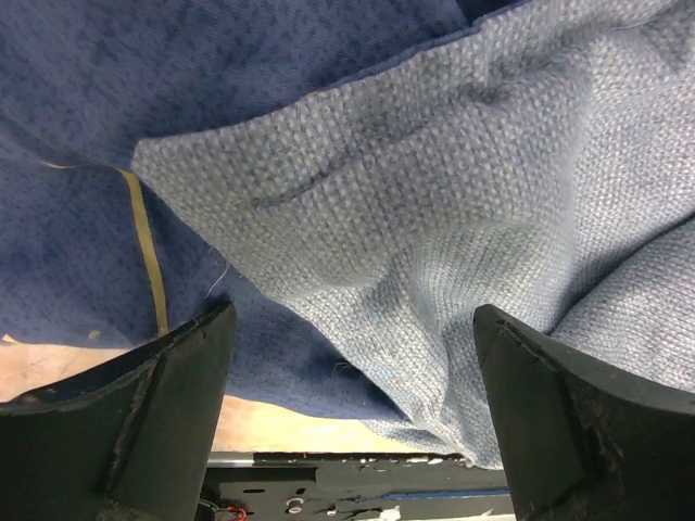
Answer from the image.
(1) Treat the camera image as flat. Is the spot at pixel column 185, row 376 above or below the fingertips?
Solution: The spot at pixel column 185, row 376 appears below the fingertips in the camera image.
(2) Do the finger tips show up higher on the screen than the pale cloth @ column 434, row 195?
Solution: No.
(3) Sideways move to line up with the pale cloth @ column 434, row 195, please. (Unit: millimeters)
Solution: About 20 mm to the right, I think.
